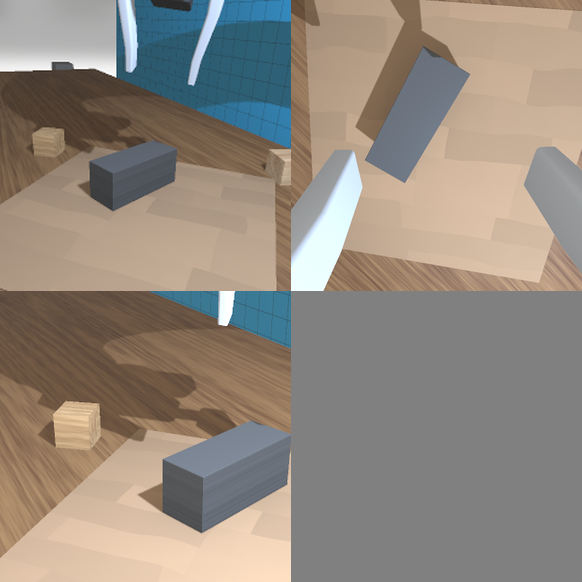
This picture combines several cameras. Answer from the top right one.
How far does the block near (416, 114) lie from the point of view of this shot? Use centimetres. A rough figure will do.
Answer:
~20 centimetres
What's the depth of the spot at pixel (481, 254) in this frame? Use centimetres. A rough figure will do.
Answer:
~31 centimetres
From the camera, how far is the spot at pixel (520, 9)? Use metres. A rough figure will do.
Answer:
~0.23 metres
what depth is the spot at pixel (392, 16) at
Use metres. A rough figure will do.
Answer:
~0.23 metres
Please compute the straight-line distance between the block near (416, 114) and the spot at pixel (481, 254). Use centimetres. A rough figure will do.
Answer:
~24 centimetres
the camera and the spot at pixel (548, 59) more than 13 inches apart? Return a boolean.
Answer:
false
